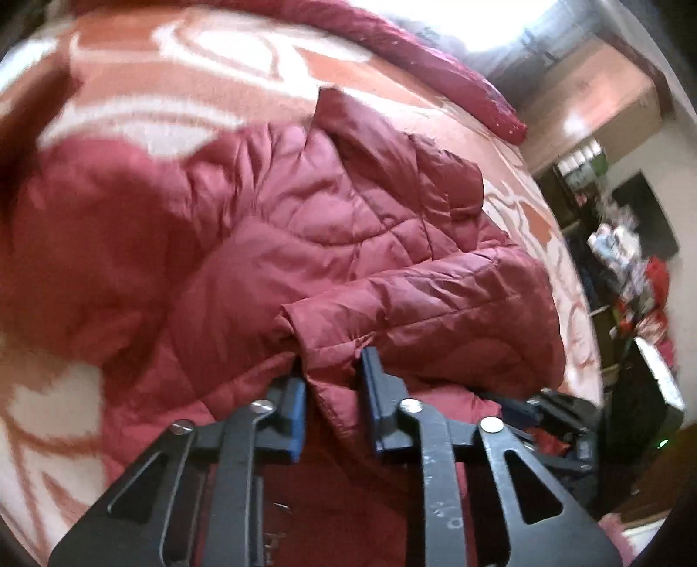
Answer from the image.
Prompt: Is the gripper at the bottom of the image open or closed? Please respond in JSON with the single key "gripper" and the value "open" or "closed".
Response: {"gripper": "open"}

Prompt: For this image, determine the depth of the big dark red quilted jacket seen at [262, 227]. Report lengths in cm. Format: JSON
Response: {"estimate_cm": 15.7}

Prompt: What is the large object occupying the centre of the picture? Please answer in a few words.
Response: A dark red quilted jacket

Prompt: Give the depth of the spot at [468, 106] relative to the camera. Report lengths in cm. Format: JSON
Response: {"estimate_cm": 73.0}

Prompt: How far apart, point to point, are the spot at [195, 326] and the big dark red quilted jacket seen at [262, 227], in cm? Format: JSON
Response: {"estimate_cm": 7.1}

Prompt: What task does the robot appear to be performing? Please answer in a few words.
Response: Folding or arranging a jacket

